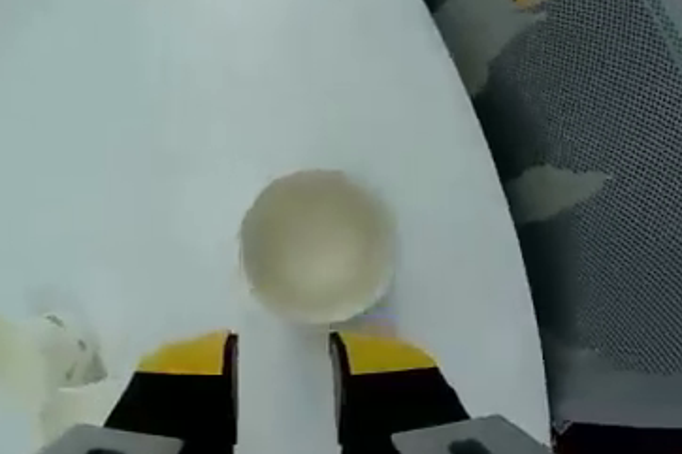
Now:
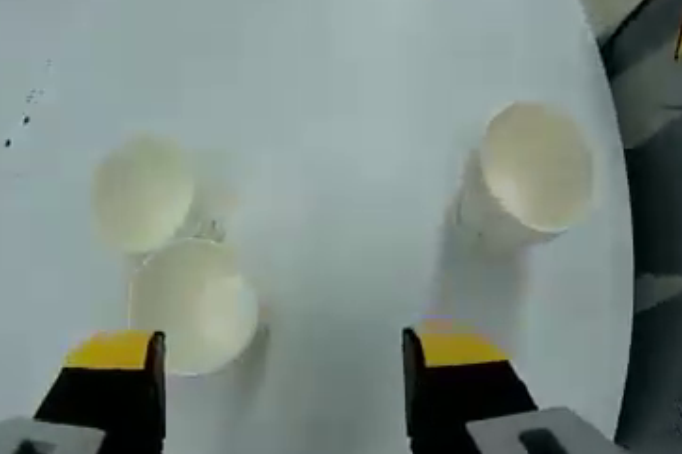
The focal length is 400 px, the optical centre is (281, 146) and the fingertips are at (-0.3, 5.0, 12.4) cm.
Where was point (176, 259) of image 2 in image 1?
[61, 408]
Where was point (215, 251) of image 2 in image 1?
[82, 397]
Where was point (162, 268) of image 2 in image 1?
[58, 418]
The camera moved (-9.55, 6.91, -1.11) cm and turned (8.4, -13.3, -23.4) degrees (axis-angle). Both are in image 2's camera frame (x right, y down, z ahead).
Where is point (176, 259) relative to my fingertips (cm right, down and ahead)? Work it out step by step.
In image 1: (61, 408)
Lens distortion: too large to triangulate
Estimated depth ≈ 19.9 cm
Right of the camera ≈ -5.6 cm
Down from the camera ≈ 5.9 cm
From the fingertips = (right, down, depth) − fingertips = (-5.6, 5.9, 19.9) − (-0.3, 5.0, 12.4) = (-5.3, 0.9, 7.5) cm
Between the fingers? no
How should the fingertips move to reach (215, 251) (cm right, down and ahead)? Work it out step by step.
In image 1: (82, 397)
Lens distortion: too large to triangulate
Estimated depth ≈ 19.9 cm
Right of the camera ≈ -3.4 cm
Down from the camera ≈ 5.4 cm
From the fingertips = (right, down, depth) − fingertips = (-3.4, 5.4, 19.9) − (-0.3, 5.0, 12.4) = (-3.1, 0.4, 7.5) cm
Between the fingers? no
